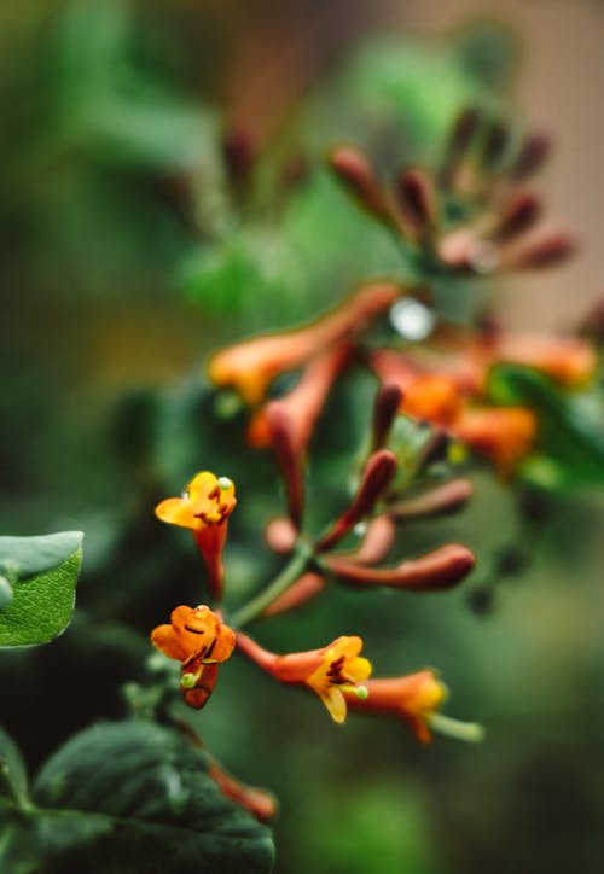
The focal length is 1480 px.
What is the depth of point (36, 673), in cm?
29.6
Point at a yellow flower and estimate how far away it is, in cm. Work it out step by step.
Pixel: (317, 670)
Opposite edges: (238, 648), (366, 689)
Span in pixels = sqrt((366 - 238)**2 + (689 - 648)**2) = 134 px
Actual span ~ 2.1 cm
Depth = focal length * actual span / span in pixels = 1480 * 2.1 / 134 = 23.2 cm
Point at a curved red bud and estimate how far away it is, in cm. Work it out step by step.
Pixel: (411, 570)
Opposite edges: (335, 575), (474, 565)
Span in pixels = sqrt((474 - 335)**2 + (575 - 565)**2) = 139 px
Actual span ~ 2.4 cm
Depth = focal length * actual span / span in pixels = 1480 * 2.4 / 139 = 25.6 cm
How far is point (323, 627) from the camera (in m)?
0.436
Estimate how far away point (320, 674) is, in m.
0.236
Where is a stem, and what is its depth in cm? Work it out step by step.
Pixel: (274, 587)
Opposite edges: (234, 627), (311, 547)
Span in pixels = sqrt((311 - 234)**2 + (627 - 547)**2) = 111 px
Actual span ~ 2.0 cm
Depth = focal length * actual span / span in pixels = 1480 * 2.0 / 111 = 26.7 cm
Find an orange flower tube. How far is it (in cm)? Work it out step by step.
Pixel: (297, 343)
Opposite edges: (218, 384), (399, 290)
Span in pixels = sqrt((399 - 218)**2 + (384 - 290)**2) = 204 px
Actual span ~ 4.4 cm
Depth = focal length * actual span / span in pixels = 1480 * 4.4 / 204 = 31.9 cm
